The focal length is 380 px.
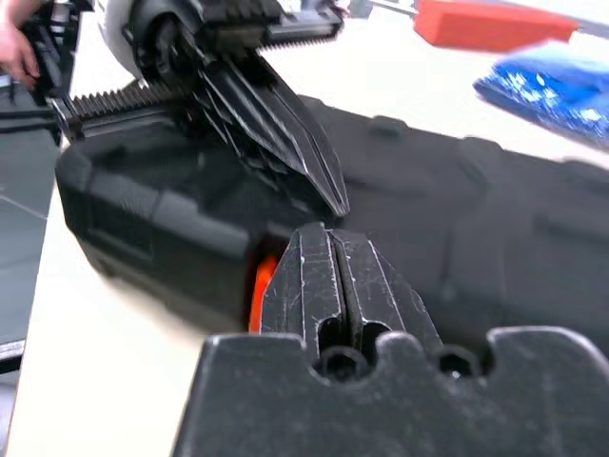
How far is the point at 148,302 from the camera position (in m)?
0.17

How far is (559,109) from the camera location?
0.36 metres

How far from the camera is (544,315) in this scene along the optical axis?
135 millimetres

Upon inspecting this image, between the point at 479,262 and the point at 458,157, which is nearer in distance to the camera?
the point at 479,262

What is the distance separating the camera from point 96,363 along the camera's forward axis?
0.15 metres

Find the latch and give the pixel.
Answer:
(262, 285)

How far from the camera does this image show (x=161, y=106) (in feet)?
0.50

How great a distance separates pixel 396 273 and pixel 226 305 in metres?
0.08

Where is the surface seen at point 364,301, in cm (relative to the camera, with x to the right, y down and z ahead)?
(1.2, 1.3, 6.7)

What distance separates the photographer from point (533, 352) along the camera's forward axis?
0.05 m

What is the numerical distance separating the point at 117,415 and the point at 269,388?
11.9 centimetres

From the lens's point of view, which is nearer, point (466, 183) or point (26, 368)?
point (26, 368)

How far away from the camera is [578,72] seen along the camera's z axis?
391 millimetres

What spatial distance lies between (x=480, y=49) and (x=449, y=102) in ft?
0.82

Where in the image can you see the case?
(476, 208)

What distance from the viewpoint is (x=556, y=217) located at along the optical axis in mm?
180

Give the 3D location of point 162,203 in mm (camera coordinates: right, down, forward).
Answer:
(-50, -9, 136)

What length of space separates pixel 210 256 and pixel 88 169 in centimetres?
6.3
